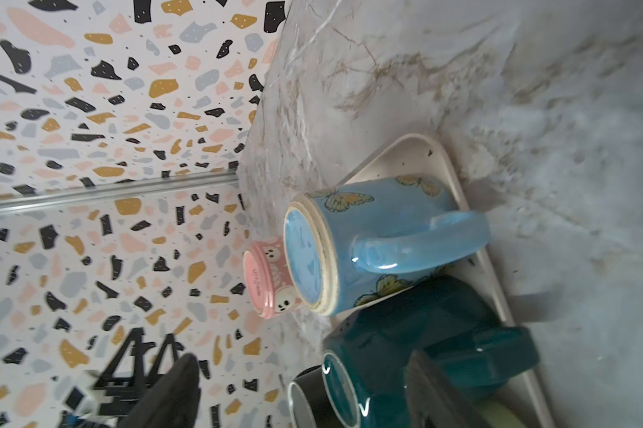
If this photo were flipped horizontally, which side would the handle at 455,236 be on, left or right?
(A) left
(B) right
(A)

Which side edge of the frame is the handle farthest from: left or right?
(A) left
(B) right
(A)

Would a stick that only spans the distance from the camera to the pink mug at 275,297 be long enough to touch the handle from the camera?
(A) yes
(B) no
(A)

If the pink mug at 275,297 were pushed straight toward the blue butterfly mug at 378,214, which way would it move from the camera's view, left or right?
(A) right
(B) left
(A)

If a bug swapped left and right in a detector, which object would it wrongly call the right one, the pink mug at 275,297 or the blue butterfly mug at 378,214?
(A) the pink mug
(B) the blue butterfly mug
(A)

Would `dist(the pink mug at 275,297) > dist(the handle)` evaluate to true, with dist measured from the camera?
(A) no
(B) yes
(B)

